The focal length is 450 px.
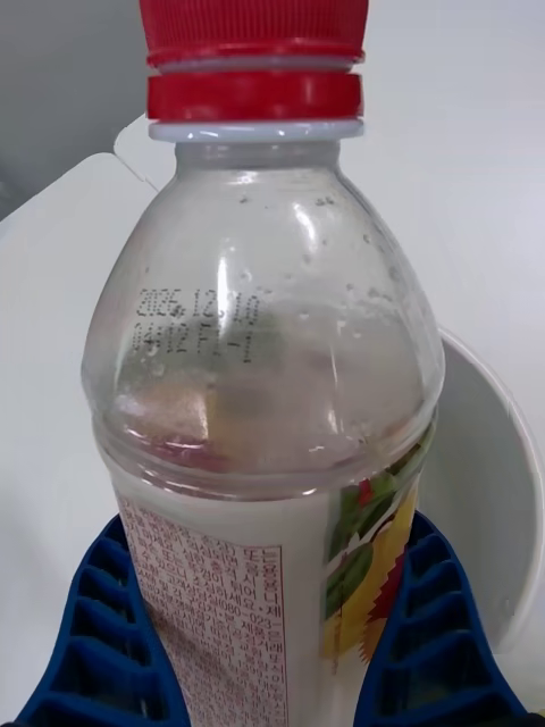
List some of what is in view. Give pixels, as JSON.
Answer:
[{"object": "bottle", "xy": [266, 375]}, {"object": "red cap", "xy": [252, 52]}]

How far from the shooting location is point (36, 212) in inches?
24.40

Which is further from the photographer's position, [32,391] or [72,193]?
[72,193]

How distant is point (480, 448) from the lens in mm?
250

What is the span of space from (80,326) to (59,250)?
0.412ft

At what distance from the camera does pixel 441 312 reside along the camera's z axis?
0.47m

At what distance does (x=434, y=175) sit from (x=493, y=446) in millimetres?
420

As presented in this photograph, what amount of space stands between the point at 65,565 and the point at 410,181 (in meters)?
0.58

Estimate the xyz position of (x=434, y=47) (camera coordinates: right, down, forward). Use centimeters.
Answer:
(23.7, -45.5, 62.7)

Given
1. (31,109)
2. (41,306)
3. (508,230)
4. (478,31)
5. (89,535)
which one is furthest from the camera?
(31,109)

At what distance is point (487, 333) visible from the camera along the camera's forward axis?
45.9cm

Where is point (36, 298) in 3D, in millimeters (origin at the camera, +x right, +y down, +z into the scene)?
(-296, -88, 568)

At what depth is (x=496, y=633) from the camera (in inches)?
8.08

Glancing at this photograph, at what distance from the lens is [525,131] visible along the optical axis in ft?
1.81

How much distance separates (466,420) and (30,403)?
470mm

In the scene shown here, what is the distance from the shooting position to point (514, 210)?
0.51 m

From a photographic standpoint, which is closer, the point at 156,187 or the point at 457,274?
the point at 457,274

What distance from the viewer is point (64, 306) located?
21.91 inches
